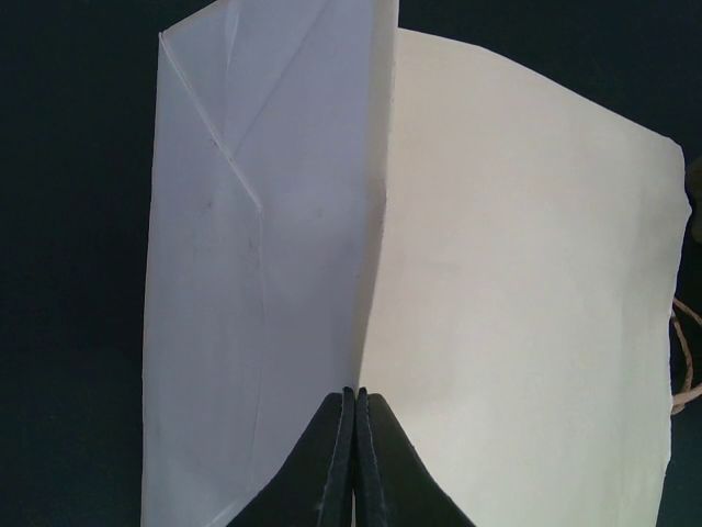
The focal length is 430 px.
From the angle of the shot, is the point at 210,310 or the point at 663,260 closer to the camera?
the point at 210,310

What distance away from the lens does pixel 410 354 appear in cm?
22.9

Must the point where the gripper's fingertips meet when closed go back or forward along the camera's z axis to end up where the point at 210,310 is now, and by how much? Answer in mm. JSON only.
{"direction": "forward", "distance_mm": 116}

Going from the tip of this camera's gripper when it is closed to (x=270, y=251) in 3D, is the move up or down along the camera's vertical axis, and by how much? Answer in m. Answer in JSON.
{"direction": "up", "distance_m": 0.040}

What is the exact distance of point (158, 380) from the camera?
8.01 inches

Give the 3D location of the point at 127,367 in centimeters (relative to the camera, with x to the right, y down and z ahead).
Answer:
(-10.4, 4.7, 19.8)

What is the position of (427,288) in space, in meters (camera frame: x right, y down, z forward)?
(0.041, 0.012, 0.238)

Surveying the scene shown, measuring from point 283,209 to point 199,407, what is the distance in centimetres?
10.3

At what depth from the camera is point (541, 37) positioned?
31.6 centimetres

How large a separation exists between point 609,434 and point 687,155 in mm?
229

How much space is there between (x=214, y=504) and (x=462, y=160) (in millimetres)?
226

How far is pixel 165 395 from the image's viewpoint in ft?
0.665

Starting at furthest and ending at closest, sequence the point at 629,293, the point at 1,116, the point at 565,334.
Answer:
the point at 629,293
the point at 565,334
the point at 1,116

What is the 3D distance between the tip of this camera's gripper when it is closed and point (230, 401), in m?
0.126

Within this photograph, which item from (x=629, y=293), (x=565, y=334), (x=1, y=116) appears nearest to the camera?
(x=1, y=116)

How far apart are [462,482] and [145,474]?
0.159 m

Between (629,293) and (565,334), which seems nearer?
(565,334)

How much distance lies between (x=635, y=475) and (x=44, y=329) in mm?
349

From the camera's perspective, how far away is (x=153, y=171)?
219 mm

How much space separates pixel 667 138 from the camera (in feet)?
1.098

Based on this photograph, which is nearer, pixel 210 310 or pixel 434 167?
pixel 210 310

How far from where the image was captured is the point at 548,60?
31.4 centimetres

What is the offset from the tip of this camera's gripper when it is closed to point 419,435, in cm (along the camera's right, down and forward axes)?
(3.4, 5.5, 12.8)

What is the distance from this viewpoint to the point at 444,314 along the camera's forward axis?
0.241 m

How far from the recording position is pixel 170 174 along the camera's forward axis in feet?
0.724

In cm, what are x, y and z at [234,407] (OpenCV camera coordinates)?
(-5.6, 6.7, 20.3)

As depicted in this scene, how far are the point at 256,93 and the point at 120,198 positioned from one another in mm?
86
